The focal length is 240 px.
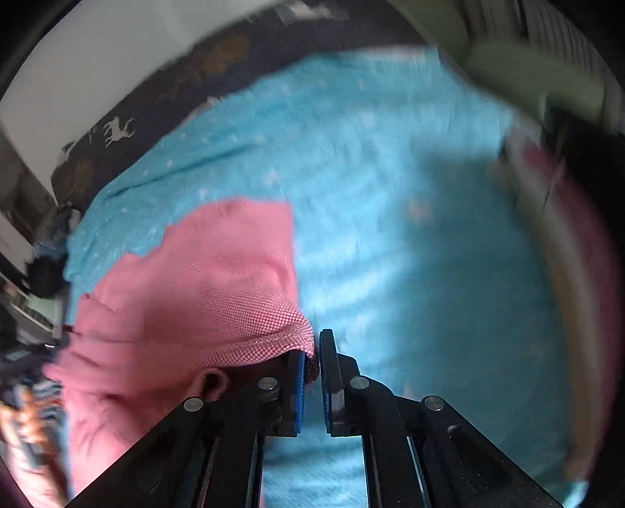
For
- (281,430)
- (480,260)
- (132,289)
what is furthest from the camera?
(132,289)

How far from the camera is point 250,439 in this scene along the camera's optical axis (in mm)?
52

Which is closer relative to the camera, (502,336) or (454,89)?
(502,336)

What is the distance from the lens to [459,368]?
10.7cm

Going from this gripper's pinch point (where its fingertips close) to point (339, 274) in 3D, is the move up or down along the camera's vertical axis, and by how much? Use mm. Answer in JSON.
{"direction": "up", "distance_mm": 36}

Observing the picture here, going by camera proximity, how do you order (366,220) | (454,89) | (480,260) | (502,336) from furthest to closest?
(454,89)
(366,220)
(480,260)
(502,336)

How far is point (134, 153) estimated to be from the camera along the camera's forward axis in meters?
0.687

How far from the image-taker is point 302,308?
0.502 feet

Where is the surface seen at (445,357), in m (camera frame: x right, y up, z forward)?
(0.073, -0.046, 0.112)

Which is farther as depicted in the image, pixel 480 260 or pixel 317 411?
pixel 480 260

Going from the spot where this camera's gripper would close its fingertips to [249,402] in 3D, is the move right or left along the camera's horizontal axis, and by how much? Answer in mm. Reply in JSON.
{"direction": "left", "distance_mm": 22}

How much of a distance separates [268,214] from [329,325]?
11.3cm

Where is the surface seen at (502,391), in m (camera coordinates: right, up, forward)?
(0.106, -0.066, 0.091)

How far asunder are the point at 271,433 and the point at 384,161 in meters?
0.240

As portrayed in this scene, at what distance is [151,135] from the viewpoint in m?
0.660

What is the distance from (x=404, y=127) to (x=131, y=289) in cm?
40.6

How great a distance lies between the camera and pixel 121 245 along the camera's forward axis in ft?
1.170

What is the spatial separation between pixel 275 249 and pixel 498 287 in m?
0.160

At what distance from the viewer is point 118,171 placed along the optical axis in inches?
28.07

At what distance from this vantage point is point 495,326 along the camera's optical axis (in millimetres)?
114

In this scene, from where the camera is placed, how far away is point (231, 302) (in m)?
0.142

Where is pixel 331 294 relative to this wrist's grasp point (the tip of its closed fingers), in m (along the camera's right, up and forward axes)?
(0.010, 0.024, 0.024)

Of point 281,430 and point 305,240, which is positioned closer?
point 281,430

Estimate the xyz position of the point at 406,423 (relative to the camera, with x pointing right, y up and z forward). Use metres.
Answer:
(0.031, -0.049, 0.064)

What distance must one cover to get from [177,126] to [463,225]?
869 mm

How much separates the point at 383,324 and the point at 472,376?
6.2 cm

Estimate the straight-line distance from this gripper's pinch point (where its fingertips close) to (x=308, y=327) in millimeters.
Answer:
13
